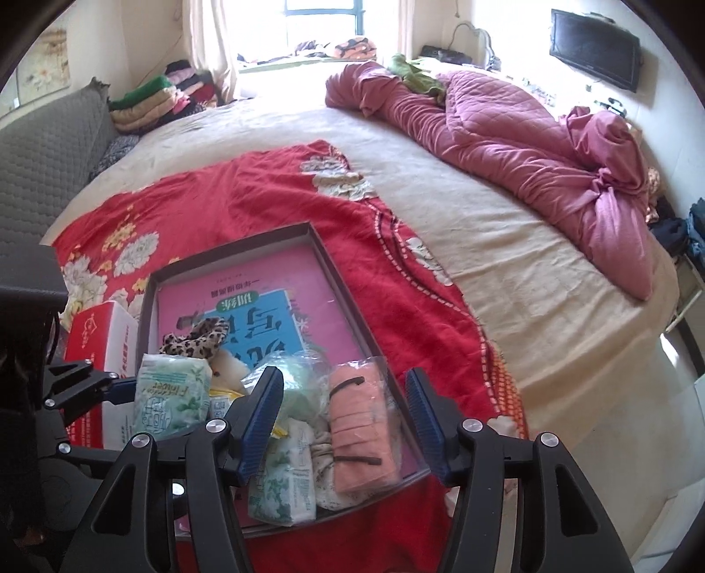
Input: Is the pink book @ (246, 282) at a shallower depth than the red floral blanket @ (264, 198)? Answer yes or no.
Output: yes
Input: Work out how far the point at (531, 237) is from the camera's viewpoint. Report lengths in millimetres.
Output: about 366 mm
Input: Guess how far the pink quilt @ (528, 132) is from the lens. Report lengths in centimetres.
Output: about 44.9 cm
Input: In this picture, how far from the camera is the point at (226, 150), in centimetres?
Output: about 64.4 cm
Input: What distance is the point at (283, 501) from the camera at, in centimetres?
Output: about 13.0 cm
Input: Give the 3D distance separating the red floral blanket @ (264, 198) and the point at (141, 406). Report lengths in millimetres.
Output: about 362 mm
